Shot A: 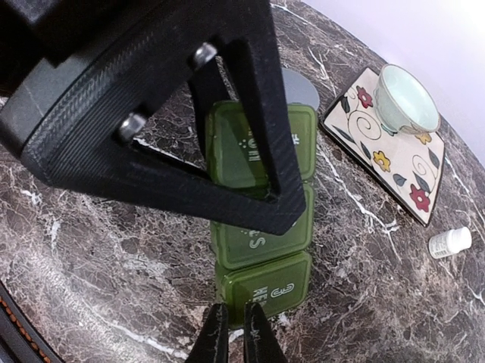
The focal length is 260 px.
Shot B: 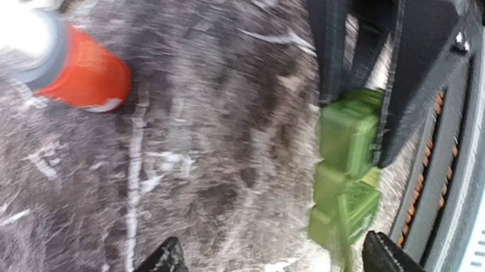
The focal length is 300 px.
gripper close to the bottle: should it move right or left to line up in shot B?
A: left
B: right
A
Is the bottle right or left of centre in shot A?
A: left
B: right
B
